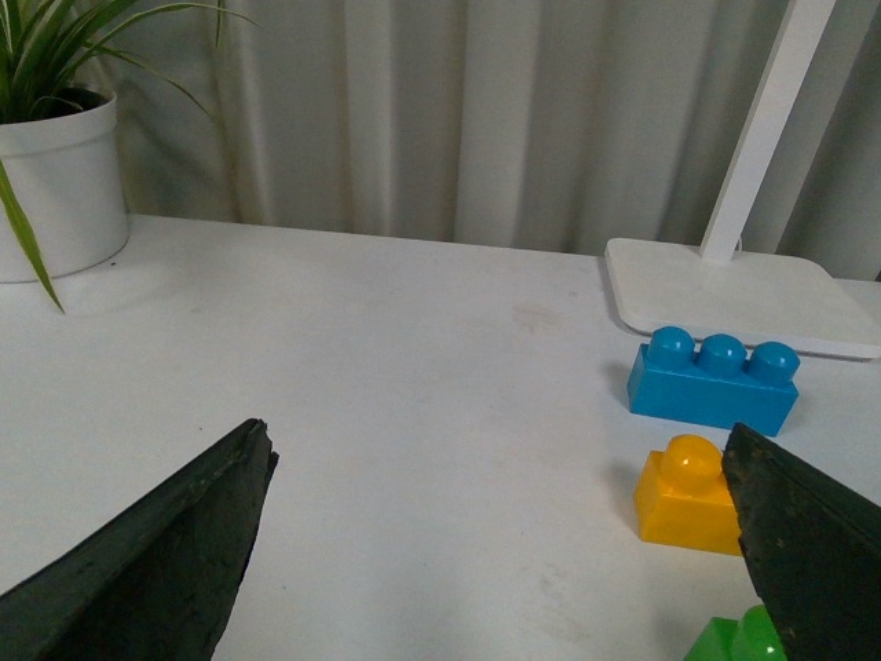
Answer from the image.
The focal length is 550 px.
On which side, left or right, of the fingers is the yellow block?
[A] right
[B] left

[A] right

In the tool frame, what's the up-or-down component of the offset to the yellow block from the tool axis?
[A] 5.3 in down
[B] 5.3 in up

[A] 5.3 in down

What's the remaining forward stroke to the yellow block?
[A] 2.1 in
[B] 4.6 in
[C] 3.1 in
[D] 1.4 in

[B] 4.6 in

